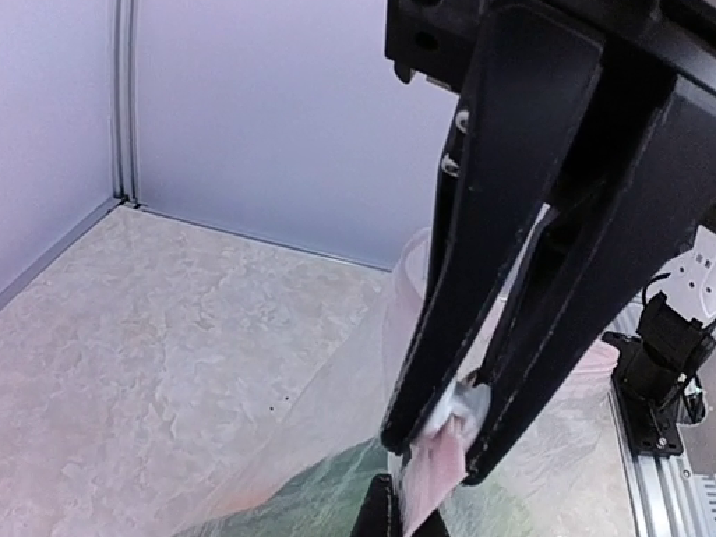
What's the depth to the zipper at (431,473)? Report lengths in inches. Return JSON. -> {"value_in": 3.1}
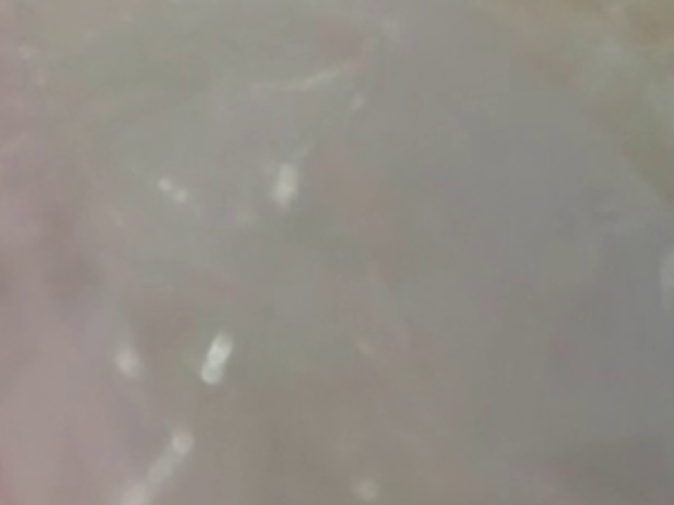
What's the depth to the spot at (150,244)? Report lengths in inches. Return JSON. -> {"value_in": 10.3}
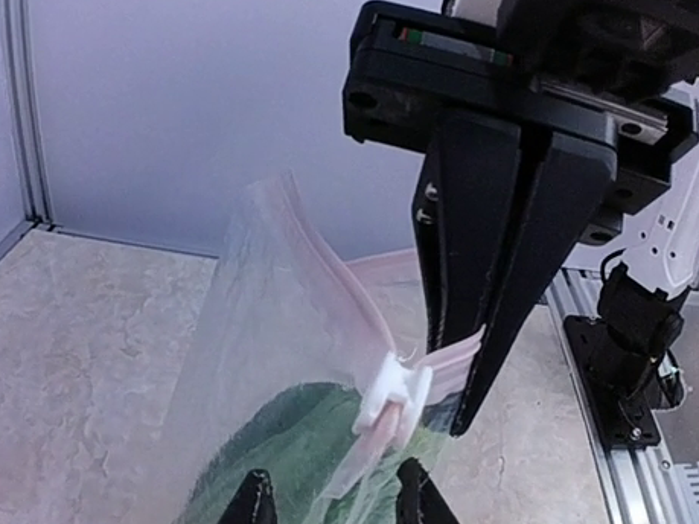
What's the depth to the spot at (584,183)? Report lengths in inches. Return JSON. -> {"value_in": 4.6}
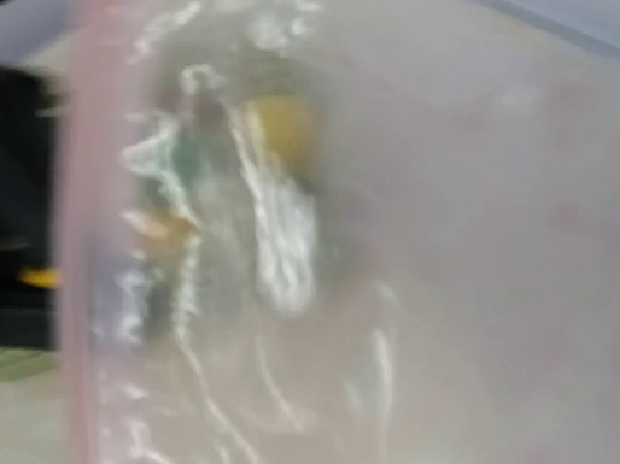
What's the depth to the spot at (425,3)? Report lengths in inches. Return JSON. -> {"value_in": 21.1}
